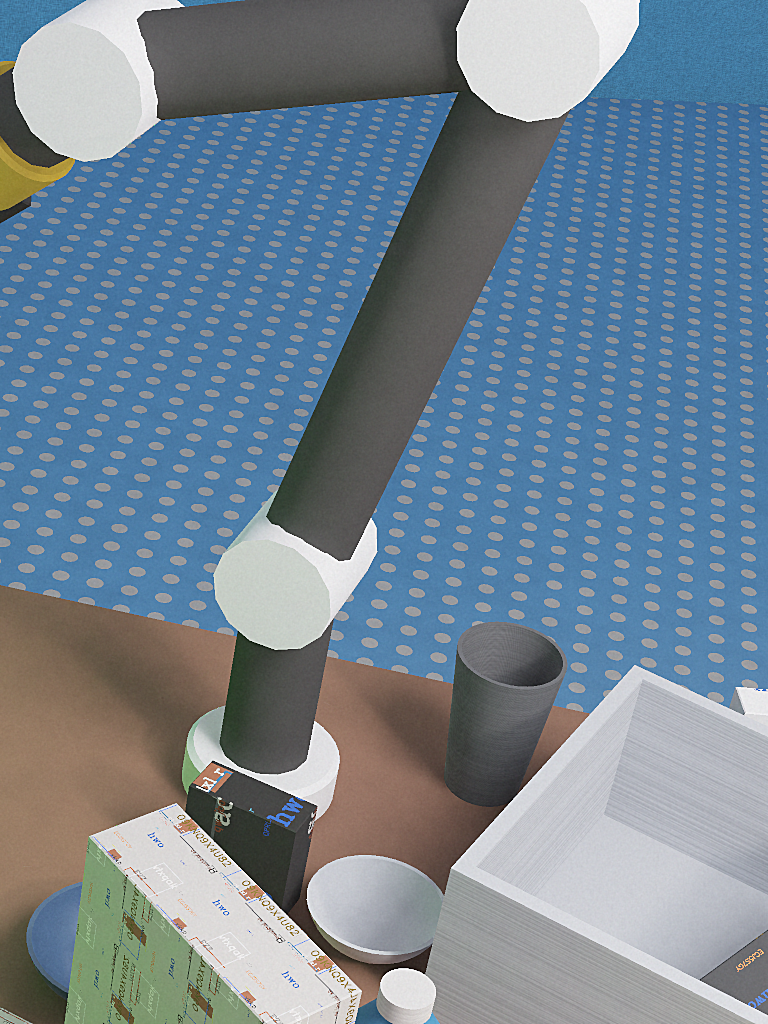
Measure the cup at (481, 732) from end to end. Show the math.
True span ≈ 12.4 cm
Edges: (456, 795), (524, 626)
Span in the image = √((524 - 456)² + (795 - 626)²) = 182 px
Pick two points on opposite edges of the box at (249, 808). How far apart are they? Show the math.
True span ≈ 8.5 cm
Edges: (207, 766), (305, 864)
Span in the image = √((305 - 207)² + (864 - 766)²) = 139 px
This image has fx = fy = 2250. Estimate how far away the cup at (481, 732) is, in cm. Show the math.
Distance from the camera = focal length · true span / span in the image = 2250 · 12.4 / 182 = 153.3 cm
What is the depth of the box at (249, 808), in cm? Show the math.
Distance from the camera = focal length · true span / span in the image = 2250 · 8.5 / 139 = 137.6 cm
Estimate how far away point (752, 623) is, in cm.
341.6
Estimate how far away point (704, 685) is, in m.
3.256
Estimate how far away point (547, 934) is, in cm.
127.1
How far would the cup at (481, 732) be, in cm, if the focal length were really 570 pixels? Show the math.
Distance from the camera = focal length · true span / span in the image = 570 · 12.4 / 182 = 38.8 cm
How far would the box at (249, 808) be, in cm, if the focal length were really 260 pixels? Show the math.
Distance from the camera = focal length · true span / span in the image = 260 · 8.5 / 139 = 15.9 cm
